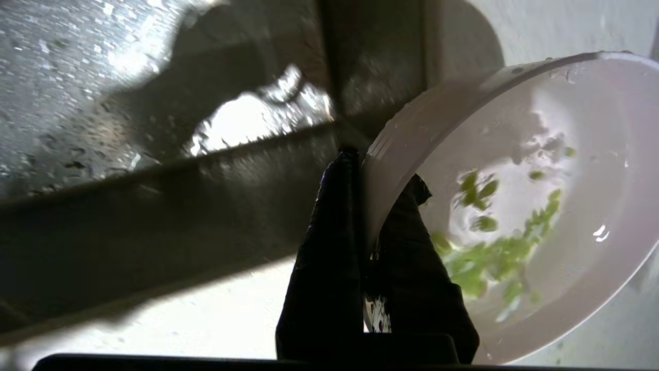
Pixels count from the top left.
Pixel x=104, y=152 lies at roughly 14.8 inches from the camera.
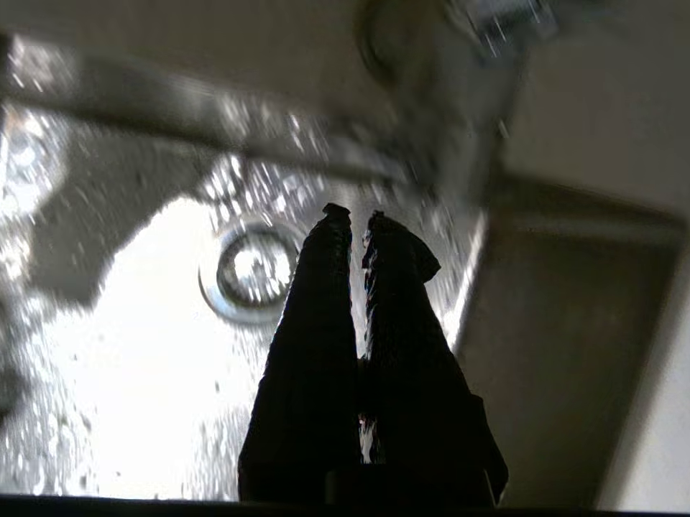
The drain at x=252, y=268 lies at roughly 18.4 inches from the camera.
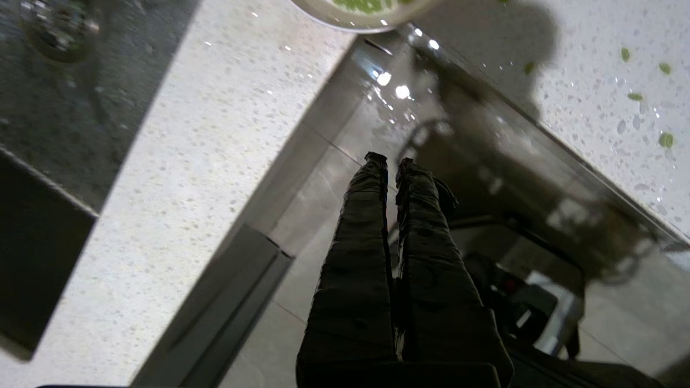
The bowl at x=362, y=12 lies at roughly 9.5 inches from the camera.
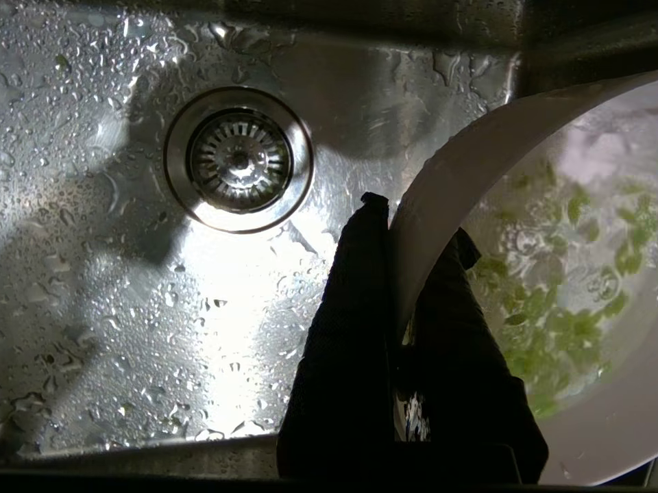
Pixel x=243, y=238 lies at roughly 15.9 inches from the camera.
